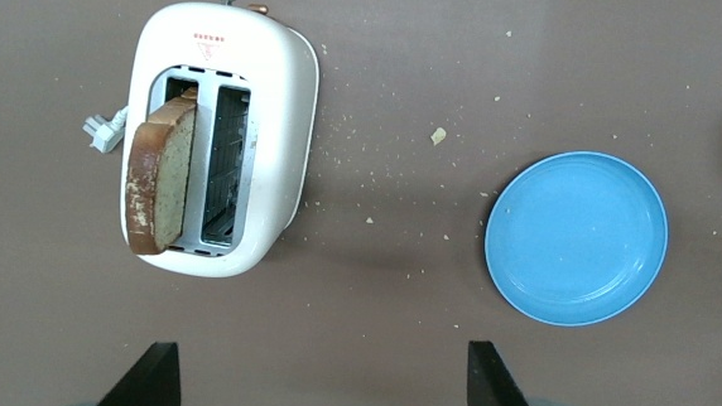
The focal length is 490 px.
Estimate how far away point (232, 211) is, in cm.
45.1
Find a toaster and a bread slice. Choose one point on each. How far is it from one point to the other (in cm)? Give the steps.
Toaster: pixel (220, 155), depth ≈ 41.7 cm
Bread slice: pixel (160, 175), depth ≈ 32.5 cm
Difference in the image plane ≈ 2.1 cm
Depth difference = 41.7 - 32.5 = 9.2 cm
Total distance = sqrt(difference in the image plane^2 + depth difference^2) = sqrt(2.1^2 + 9.2^2) = 9.4 cm
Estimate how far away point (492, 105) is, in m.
0.530
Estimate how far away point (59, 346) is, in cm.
59.2
